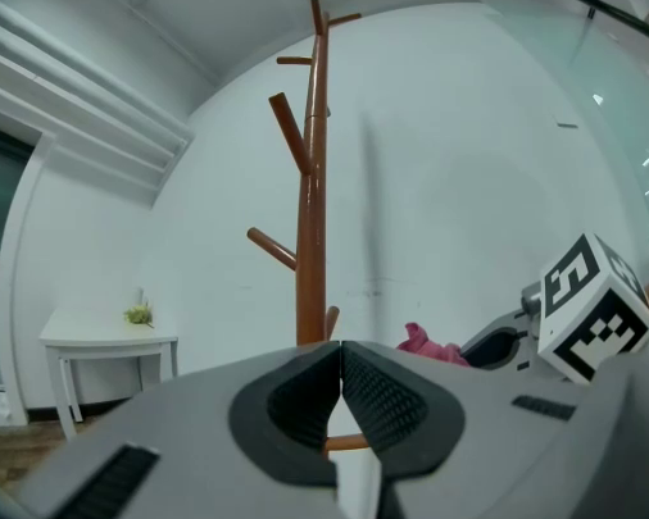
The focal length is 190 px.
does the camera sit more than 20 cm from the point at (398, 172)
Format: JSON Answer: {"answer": true}
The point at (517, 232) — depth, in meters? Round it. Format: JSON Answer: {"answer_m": 0.30}
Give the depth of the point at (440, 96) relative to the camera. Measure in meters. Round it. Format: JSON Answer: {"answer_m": 0.41}
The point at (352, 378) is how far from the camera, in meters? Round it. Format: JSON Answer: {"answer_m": 0.10}
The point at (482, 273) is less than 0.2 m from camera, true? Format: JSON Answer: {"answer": false}
